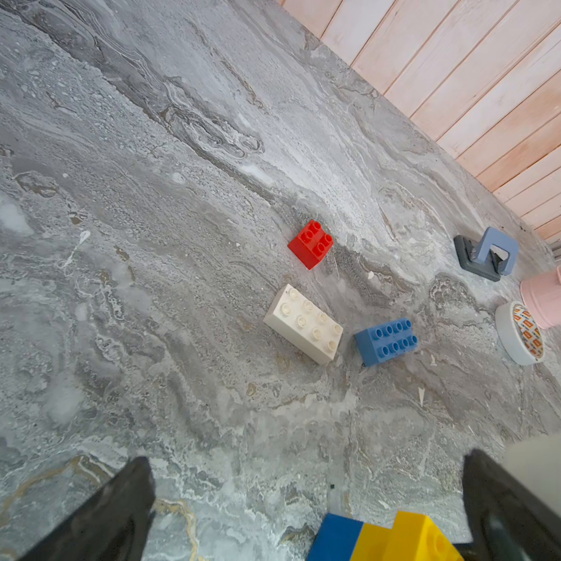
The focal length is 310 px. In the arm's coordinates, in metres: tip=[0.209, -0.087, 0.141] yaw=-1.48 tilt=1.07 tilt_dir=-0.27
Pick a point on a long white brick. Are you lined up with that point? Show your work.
Long white brick: pixel (302, 323)
Spot straight below the gripper: (191, 466)
Offset right in the image ≈ 0.067 m
Offset up in the image ≈ 0.095 m
Image right, in the arm's axes = (cos(yaw), sin(yaw)) = (cos(-1.48), sin(-1.48)) = (0.091, -0.996)
Image up, in the arm's axes = (-sin(yaw), cos(yaw)) = (0.996, 0.091)
Move = offset right × image right + offset up × image up = 0.067 × (0.091, -0.996) + 0.095 × (0.996, 0.091) = (0.101, -0.058) m
Goal = tip + move = (0.209, -0.087) + (0.101, -0.058) = (0.310, -0.145) m
Length of the move = √(0.101² + (-0.058)²) = 0.116 m
Lined up (within 0.02 m)? 0.116 ≥ 0.02, so no
